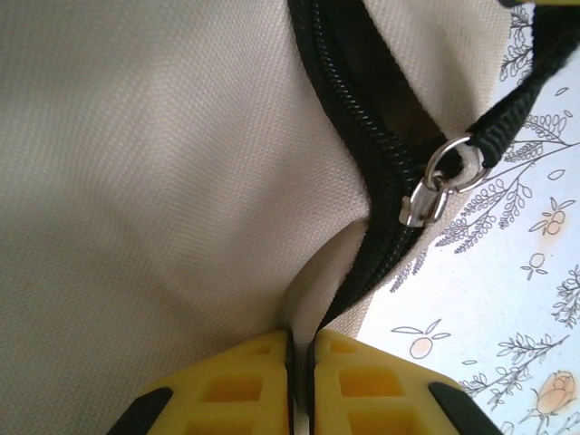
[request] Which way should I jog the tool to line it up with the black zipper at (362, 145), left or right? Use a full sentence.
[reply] To line up with the black zipper at (362, 145), the gripper must shift right.
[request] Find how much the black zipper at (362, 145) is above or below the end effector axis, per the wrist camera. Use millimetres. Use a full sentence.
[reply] In the eye-in-hand camera, the up/down gap between the gripper's aim and the black zipper at (362, 145) is 49 millimetres up.
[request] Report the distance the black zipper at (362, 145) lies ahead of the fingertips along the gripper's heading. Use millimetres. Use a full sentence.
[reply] The black zipper at (362, 145) lies ahead of the gripper tips, along the gripper axis, by 19 millimetres.
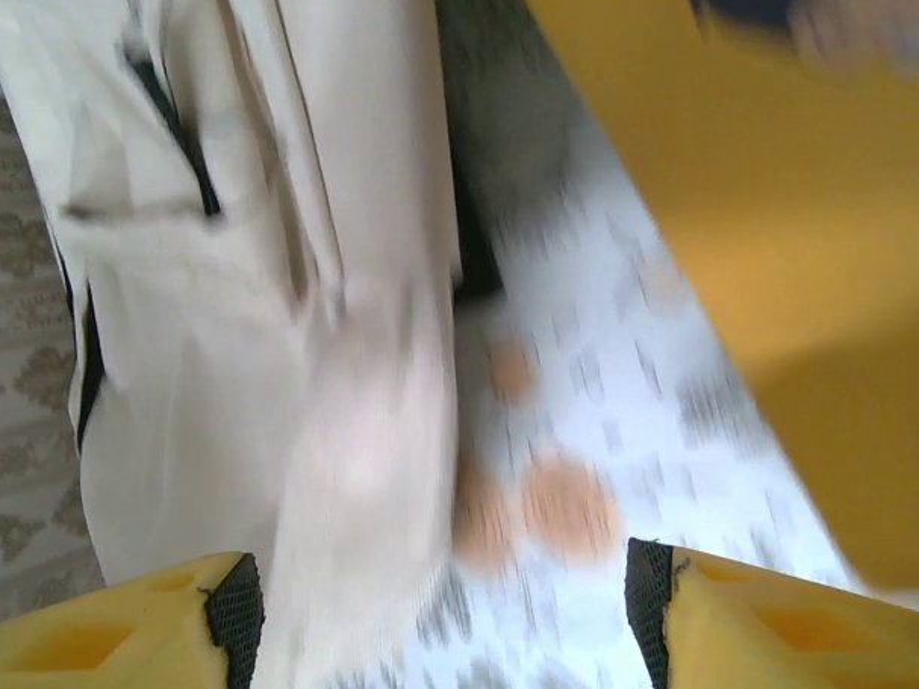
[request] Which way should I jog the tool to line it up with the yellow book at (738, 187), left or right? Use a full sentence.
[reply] To line up with the yellow book at (738, 187), the gripper must shift right.
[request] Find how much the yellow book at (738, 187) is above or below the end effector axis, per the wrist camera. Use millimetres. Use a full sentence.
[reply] In the eye-in-hand camera, the up/down gap between the gripper's aim and the yellow book at (738, 187) is 56 millimetres up.
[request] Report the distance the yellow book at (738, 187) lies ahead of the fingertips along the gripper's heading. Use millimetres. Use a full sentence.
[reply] The yellow book at (738, 187) lies ahead of the gripper tips, along the gripper axis, by 22 millimetres.
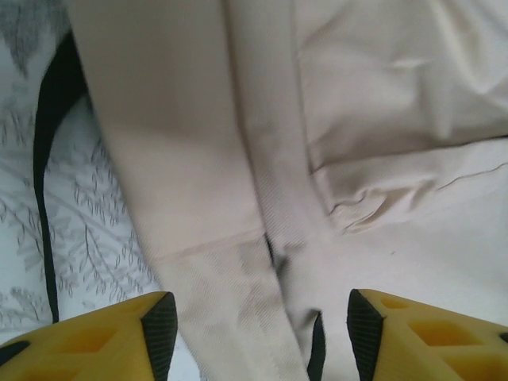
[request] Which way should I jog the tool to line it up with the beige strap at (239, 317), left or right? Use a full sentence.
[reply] To line up with the beige strap at (239, 317), the gripper must shift left.
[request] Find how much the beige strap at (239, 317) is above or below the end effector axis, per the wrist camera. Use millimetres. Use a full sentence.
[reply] In the eye-in-hand camera, the up/down gap between the gripper's aim and the beige strap at (239, 317) is 49 millimetres down.
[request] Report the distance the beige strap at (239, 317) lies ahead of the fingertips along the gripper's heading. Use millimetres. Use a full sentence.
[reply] The beige strap at (239, 317) lies ahead of the gripper tips, along the gripper axis, by 38 millimetres.
